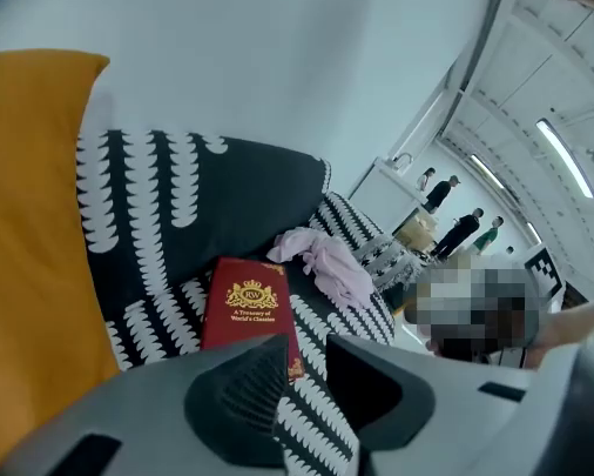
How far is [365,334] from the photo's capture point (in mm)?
469

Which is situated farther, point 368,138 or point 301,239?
point 368,138

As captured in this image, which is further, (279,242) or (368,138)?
(368,138)

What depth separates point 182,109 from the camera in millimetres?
236

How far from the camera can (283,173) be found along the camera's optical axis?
1.553ft

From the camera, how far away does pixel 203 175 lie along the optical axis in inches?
11.19

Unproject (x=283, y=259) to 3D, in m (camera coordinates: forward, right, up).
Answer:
(0.530, -0.041, -0.063)

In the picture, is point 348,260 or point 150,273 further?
point 348,260

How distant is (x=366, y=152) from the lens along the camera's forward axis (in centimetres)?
101.3

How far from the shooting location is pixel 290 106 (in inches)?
15.70

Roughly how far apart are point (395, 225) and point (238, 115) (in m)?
1.378

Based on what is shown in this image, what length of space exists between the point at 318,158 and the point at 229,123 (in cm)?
36.7

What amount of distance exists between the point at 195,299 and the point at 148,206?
217 mm

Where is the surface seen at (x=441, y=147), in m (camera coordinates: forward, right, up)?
(3.764, 3.929, 2.579)

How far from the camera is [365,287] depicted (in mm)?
534

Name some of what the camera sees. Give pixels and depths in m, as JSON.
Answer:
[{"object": "book", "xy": [245, 303], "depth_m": 0.333}]

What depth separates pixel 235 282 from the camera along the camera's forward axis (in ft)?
1.188

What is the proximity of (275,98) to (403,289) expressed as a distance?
734 millimetres
